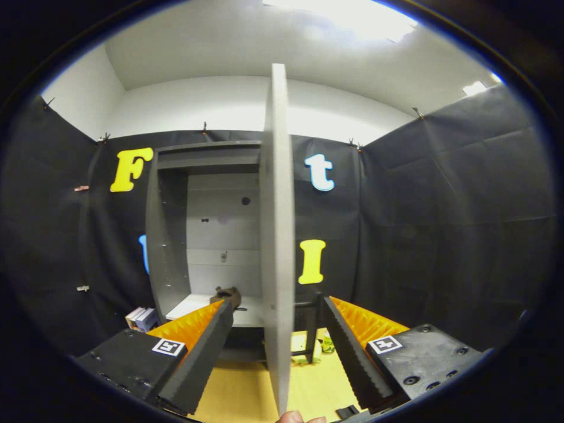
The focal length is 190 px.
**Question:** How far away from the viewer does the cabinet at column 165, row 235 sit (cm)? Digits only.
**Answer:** 54.6

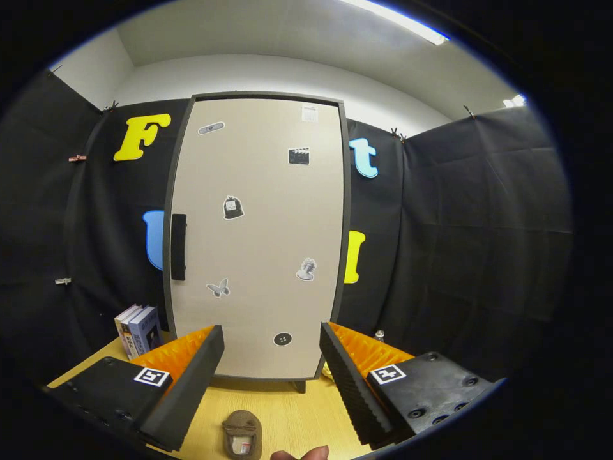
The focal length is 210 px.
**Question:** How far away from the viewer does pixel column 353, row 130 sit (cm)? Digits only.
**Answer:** 124.3

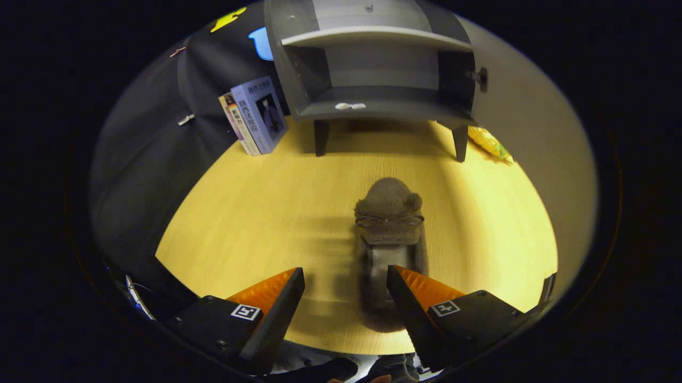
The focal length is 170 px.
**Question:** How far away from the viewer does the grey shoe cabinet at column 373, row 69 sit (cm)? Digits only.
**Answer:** 39.1

